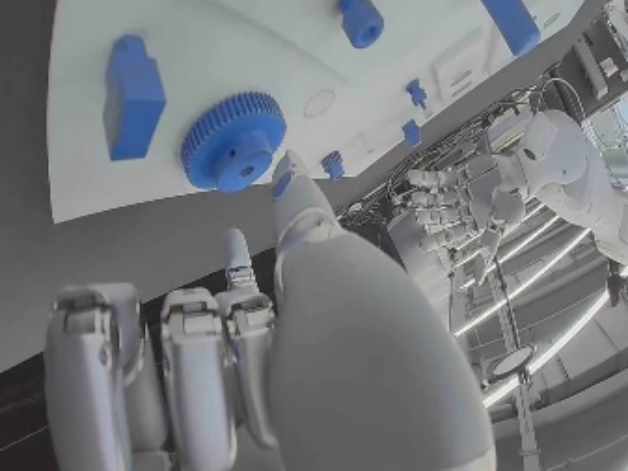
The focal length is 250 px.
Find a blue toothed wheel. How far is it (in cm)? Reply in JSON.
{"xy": [230, 146], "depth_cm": 11.6}
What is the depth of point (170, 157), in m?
0.116
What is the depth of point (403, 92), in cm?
19.6
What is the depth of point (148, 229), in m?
0.178
